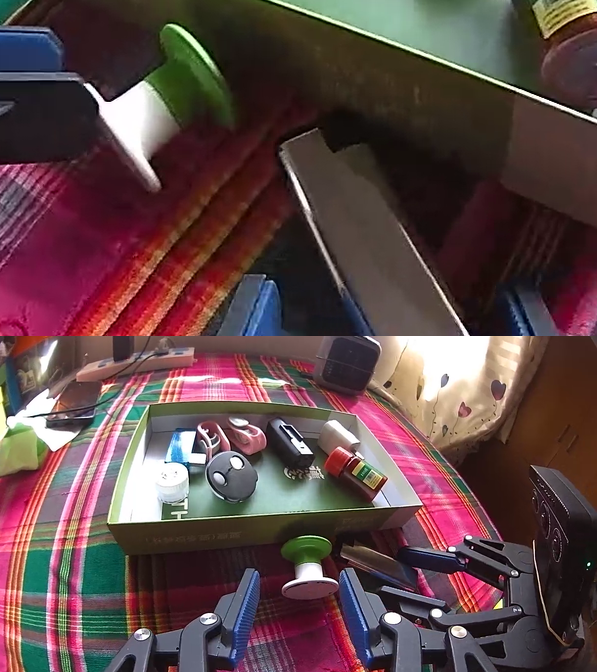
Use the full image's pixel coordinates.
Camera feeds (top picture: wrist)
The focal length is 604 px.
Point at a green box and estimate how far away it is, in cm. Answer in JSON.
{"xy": [405, 91], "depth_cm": 13.5}
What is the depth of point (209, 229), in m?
0.145
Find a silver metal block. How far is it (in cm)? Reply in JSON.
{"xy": [385, 266], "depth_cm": 12.6}
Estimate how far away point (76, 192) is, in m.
0.155
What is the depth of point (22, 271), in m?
0.140
